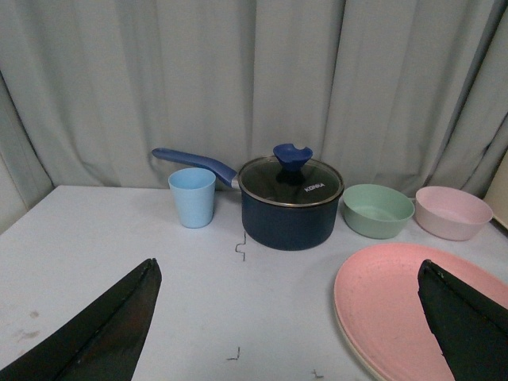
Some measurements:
> Would the pink plate @ (378, 305) appear on the right or left if this photo were shown mirrored?
Left.
> If you stood in front of the camera, facing it, which way, left or right, would you turn your head to look straight at the pink plate @ (378, 305)?
Left.
